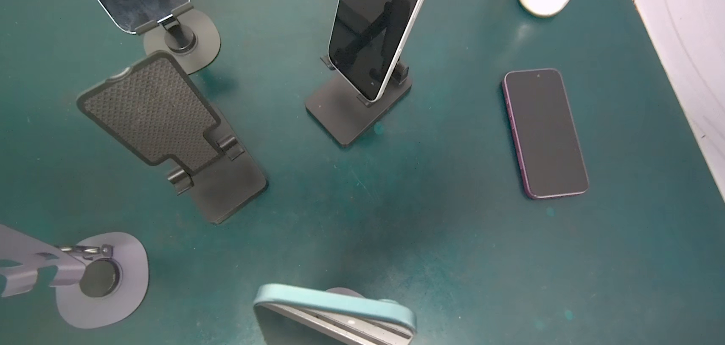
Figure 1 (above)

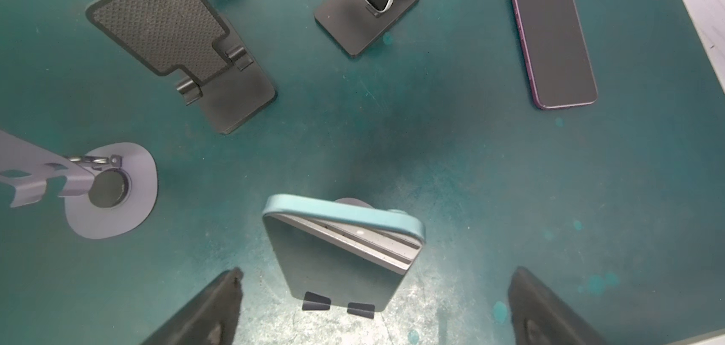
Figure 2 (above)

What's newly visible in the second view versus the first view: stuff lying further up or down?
down
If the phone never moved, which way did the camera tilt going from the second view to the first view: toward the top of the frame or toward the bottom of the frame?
toward the top of the frame
